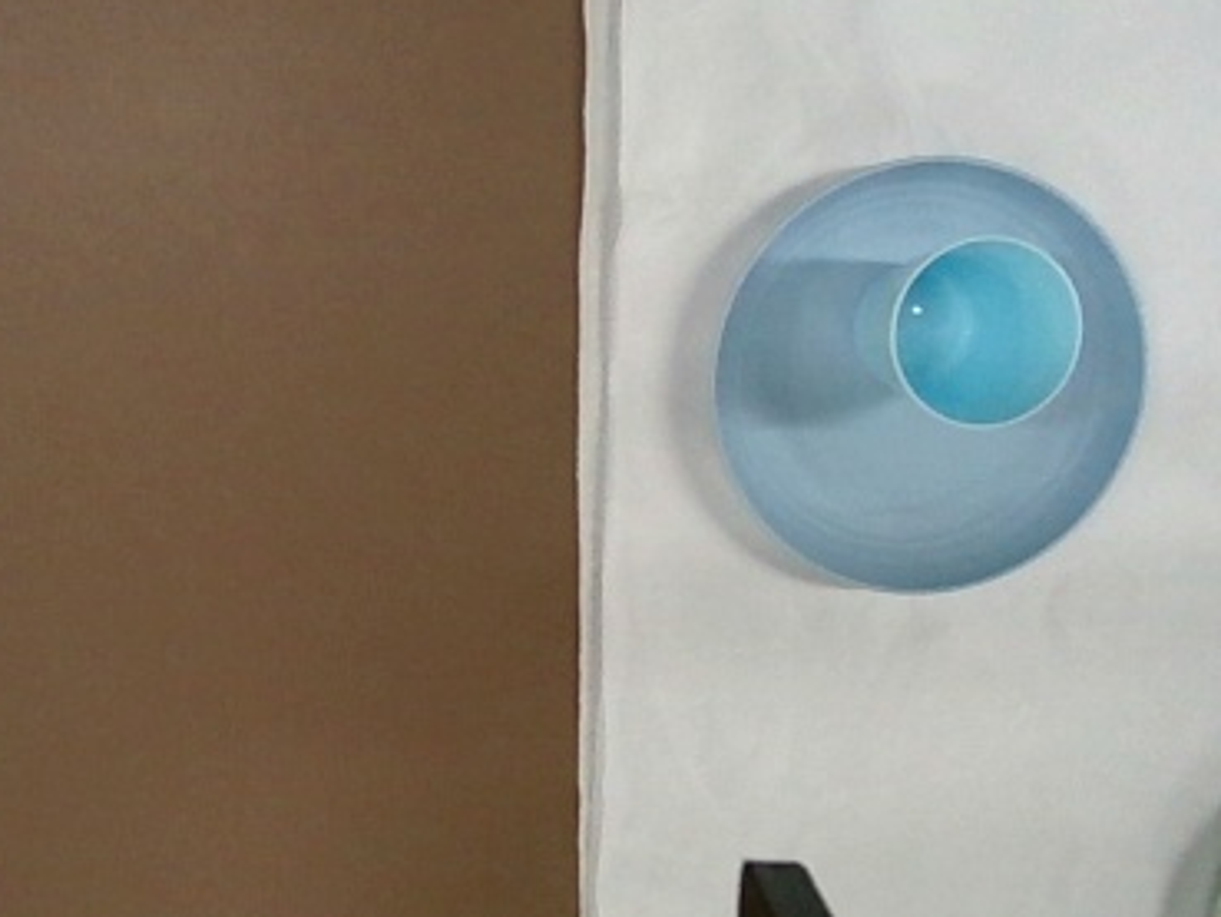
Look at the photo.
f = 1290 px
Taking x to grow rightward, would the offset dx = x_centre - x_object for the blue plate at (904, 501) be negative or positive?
negative

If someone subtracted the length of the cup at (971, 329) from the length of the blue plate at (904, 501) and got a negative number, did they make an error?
yes

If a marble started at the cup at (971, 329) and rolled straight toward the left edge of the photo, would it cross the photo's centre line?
yes

